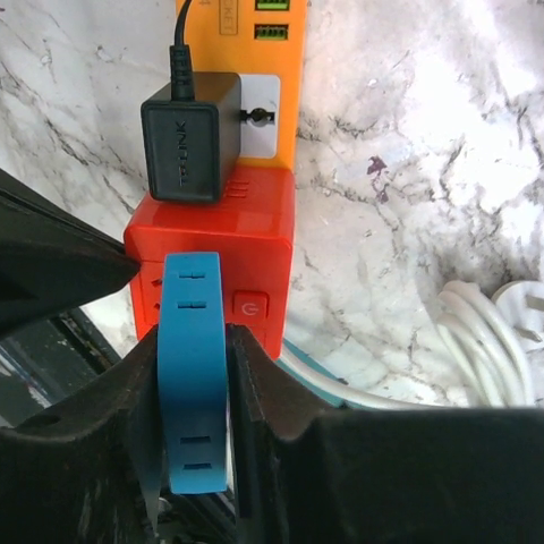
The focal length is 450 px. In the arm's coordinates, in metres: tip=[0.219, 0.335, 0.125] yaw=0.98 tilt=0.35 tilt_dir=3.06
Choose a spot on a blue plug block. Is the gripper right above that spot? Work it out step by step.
Blue plug block: at (192, 340)
Going straight down, the gripper lands at: (202, 333)
Offset right in the image ≈ 0.005 m (measured parallel to the ground, though from here the point appears left of the landing spot)
Offset up in the image ≈ 0.024 m
Image right, in the arm's axes = (cos(yaw), sin(yaw)) = (cos(0.98), sin(0.98)) = (0.557, 0.830)
Image up, in the arm's axes = (-sin(yaw), cos(yaw)) = (-0.830, 0.557)
Move = offset right * image right + offset up * image up = 0.005 * (0.557, 0.830) + 0.024 * (-0.830, 0.557) = (-0.017, 0.018) m
Goal = tip + move = (0.219, 0.335) + (-0.017, 0.018) = (0.202, 0.353) m
Length of the move = sqrt((-0.017)^2 + 0.018^2) = 0.025 m
Lined up (within 0.02 m)? 0.025 >= 0.02, so no
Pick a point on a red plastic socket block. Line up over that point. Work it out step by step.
Red plastic socket block: at (247, 227)
Going straight down, the gripper lands at: (202, 333)
Offset right in the image ≈ 0.012 m
Offset up in the image ≈ 0.030 m
Image right, in the arm's axes = (cos(yaw), sin(yaw)) = (cos(0.98), sin(0.98)) = (0.557, 0.830)
Image up, in the arm's axes = (-sin(yaw), cos(yaw)) = (-0.830, 0.557)
Move = offset right * image right + offset up * image up = 0.012 * (0.557, 0.830) + 0.030 * (-0.830, 0.557) = (-0.018, 0.027) m
Goal = tip + move = (0.219, 0.335) + (-0.018, 0.027) = (0.201, 0.362) m
Length of the move = sqrt((-0.018)^2 + 0.027^2) = 0.032 m
Lined up to begin with (within 0.02 m)? 0.032 >= 0.02, so no
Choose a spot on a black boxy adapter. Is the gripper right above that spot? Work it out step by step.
Black boxy adapter: at (192, 136)
Going straight down, the gripper lands at: (202, 333)
Offset right in the image ≈ -0.007 m
Offset up in the image ≈ 0.058 m
Image right, in the arm's axes = (cos(yaw), sin(yaw)) = (cos(0.98), sin(0.98)) = (0.557, 0.830)
Image up, in the arm's axes = (-sin(yaw), cos(yaw)) = (-0.830, 0.557)
Move = offset right * image right + offset up * image up = -0.007 * (0.557, 0.830) + 0.058 * (-0.830, 0.557) = (-0.052, 0.026) m
Goal = tip + move = (0.219, 0.335) + (-0.052, 0.026) = (0.167, 0.361) m
Length of the move = sqrt((-0.052)^2 + 0.026^2) = 0.058 m
Lined up (within 0.02 m)? 0.058 >= 0.02, so no
